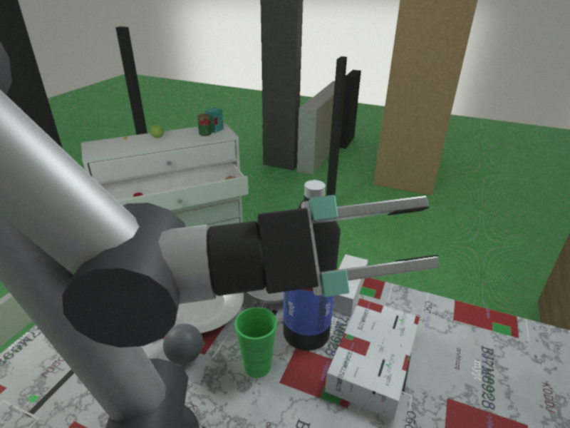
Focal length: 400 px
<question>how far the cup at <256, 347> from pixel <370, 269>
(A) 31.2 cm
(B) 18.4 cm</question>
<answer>A</answer>
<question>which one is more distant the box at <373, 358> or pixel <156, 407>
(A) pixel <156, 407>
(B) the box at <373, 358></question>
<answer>B</answer>
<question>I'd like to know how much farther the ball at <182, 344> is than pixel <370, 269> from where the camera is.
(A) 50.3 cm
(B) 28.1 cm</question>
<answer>B</answer>
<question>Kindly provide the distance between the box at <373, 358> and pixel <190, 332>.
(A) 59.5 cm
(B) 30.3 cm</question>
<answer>B</answer>
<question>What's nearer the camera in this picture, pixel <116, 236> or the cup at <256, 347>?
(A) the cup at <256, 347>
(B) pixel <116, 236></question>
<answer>B</answer>
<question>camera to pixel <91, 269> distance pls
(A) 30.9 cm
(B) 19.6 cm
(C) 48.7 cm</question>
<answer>A</answer>
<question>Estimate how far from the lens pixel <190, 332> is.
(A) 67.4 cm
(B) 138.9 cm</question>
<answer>A</answer>
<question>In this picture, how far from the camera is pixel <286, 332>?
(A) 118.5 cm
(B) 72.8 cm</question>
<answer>B</answer>
